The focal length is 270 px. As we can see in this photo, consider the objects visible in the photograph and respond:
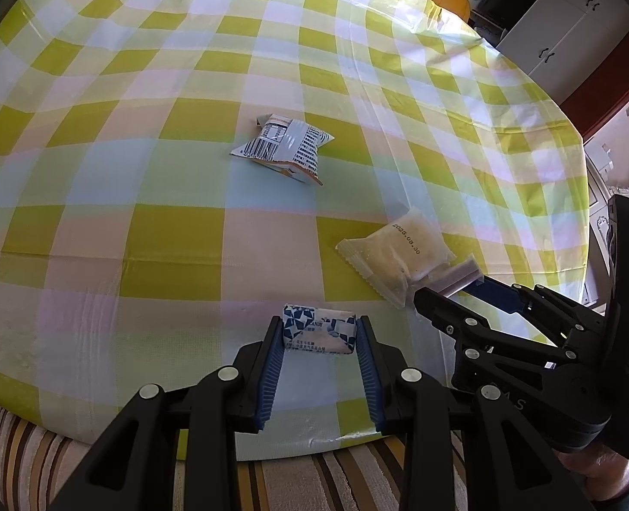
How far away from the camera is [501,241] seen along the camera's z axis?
0.807 ft

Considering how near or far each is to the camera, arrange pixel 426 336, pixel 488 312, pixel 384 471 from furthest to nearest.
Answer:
1. pixel 488 312
2. pixel 426 336
3. pixel 384 471

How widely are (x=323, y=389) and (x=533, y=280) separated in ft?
0.98

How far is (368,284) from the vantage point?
0.532 ft

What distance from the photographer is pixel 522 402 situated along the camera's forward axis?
7.0 cm

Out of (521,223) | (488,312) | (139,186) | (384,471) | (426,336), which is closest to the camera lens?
(384,471)

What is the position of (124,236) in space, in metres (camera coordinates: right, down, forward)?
(-0.107, -0.011, 0.122)

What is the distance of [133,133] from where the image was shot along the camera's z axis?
0.15 metres

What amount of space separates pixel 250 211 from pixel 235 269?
0.04 m

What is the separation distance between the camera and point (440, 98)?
0.33 m

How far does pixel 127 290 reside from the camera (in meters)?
0.11

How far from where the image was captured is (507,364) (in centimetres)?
8.6

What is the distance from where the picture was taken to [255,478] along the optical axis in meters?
0.09

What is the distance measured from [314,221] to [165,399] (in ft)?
0.43

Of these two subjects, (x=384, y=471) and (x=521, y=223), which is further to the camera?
(x=521, y=223)

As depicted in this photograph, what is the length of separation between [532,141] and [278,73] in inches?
16.46

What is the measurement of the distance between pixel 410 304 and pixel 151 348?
157 millimetres

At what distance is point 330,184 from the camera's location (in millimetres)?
186

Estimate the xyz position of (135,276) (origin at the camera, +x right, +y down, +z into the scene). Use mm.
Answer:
(-94, 11, 117)

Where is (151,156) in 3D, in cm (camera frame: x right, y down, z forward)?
(-11.1, -6.7, 14.6)

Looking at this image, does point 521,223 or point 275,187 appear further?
point 521,223

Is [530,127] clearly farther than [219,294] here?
Yes

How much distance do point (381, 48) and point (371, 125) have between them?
0.23 meters
